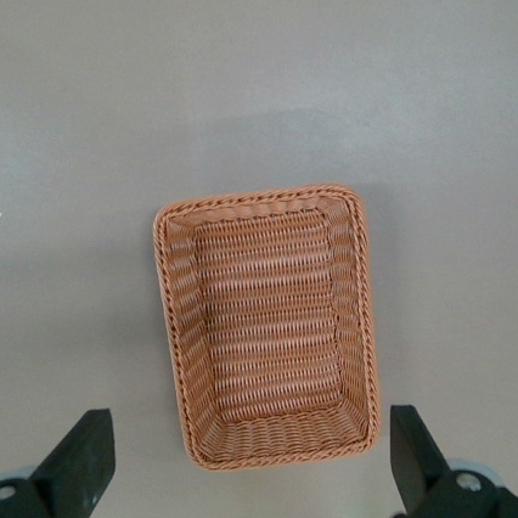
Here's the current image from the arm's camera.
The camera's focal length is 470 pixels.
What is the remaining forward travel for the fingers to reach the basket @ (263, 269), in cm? approximately 44.0cm
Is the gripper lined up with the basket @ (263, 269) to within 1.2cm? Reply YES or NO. NO
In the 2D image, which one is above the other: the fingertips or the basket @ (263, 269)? the basket @ (263, 269)
